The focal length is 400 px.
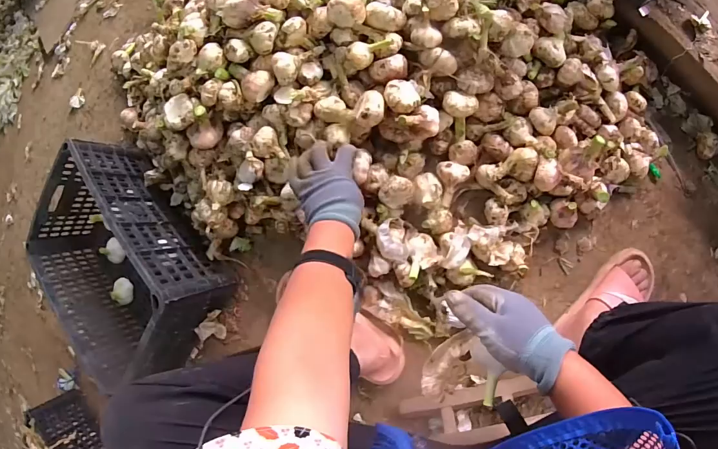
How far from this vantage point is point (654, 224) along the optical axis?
58.6 cm

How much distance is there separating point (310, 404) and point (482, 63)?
0.516m

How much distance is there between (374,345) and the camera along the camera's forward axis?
24.87 inches

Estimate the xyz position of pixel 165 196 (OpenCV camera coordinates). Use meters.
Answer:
(-0.420, -0.074, 0.789)

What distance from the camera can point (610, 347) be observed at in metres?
0.412

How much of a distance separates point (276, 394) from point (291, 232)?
0.463m

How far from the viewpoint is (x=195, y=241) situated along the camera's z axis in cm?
77.3

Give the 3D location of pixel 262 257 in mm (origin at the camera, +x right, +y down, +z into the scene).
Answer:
(-188, 59, 755)

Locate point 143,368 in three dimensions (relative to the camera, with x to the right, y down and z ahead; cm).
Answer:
(-37.4, 21.8, 56.6)

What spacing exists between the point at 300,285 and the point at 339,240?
0.373ft

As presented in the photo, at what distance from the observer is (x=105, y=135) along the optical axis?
2.882 ft

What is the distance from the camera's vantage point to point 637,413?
201 mm

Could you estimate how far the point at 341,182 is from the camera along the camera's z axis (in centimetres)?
53.9

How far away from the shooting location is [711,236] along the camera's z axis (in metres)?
0.547

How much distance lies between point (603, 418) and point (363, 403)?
555 mm

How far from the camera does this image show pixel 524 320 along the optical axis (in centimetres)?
32.8
